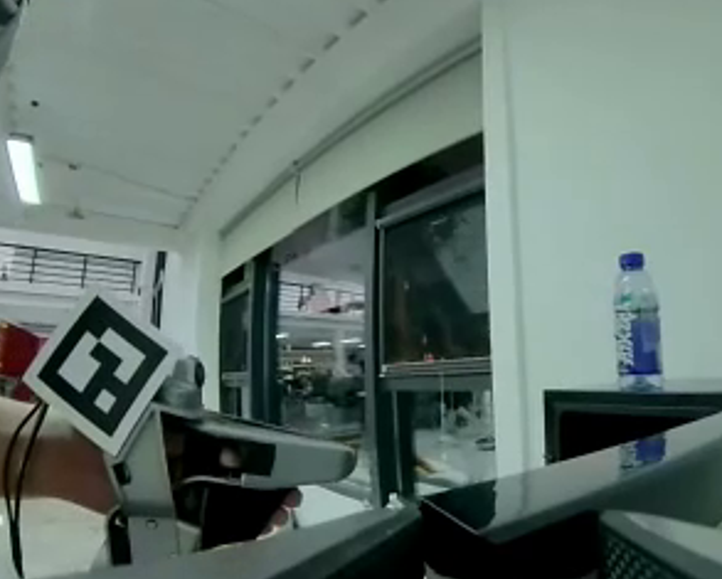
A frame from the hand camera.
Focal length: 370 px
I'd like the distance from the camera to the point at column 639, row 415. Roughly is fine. Around 0.4 metres.
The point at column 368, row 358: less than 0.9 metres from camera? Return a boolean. False
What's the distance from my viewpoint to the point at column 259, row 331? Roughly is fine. 3.4 metres from the camera.
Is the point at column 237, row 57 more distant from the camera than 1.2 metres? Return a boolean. True
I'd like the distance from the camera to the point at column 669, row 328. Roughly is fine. Looks like 0.6 metres.
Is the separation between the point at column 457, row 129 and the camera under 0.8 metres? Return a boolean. False
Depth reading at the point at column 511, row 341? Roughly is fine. I'd say 1.0 metres.
